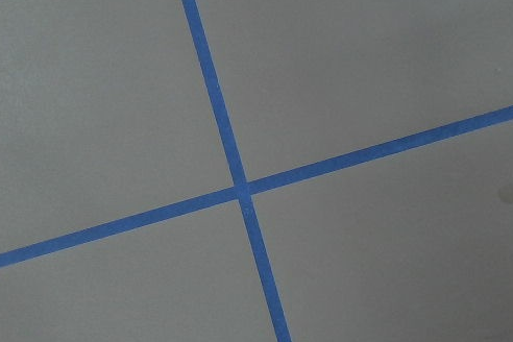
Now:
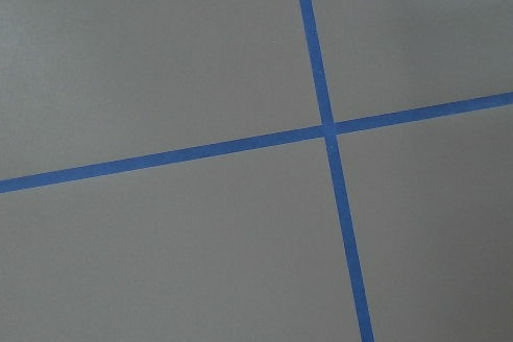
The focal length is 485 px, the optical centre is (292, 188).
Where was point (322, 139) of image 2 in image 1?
[236, 201]
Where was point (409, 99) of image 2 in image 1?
[326, 147]
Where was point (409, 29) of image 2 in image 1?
[319, 70]
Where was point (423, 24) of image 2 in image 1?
[335, 62]
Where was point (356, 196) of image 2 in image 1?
[278, 260]
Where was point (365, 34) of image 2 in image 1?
[271, 81]
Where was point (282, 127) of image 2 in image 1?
[191, 193]
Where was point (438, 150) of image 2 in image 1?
[364, 200]
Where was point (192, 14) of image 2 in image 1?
[85, 81]
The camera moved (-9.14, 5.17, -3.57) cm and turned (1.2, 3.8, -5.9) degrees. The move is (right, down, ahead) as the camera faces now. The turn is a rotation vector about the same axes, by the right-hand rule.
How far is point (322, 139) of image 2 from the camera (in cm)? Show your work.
Match in image 1: (236, 201)
Lens distortion: small
Corrected for the turn = (236, 201) rotated by (-1.2, -3.8, 5.9) degrees = (202, 204)
Parallax in x = 202 - 322 = -120 px
Pixels from centre = 202 - 292 = -90 px
Depth = (focal length × move right - pixels from centre × move ahead) / parallax = (485 × (-9.14) - (-90) × (-3.57)) / (-120) = (-4432.9 - 321.3) / (-120) = -4754.2 / (-120) = 39.6 cm
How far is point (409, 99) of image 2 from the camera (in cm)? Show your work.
Match in image 1: (326, 147)
Lens distortion: small
Corrected for the turn = (326, 147) rotated by (-1.2, -3.8, 5.9) degrees = (297, 159)
Parallax in x = 297 - 409 = -112 px
Pixels from centre = 297 - 292 = 5 px
Depth = (focal length × move right - pixels from centre × move ahead) / parallax = (485 × (-9.14) - 5 × (-3.57)) / (-112) = (-4432.9 - (-17.85)) / (-112) = -4415.05 / (-112) = 39.4 cm
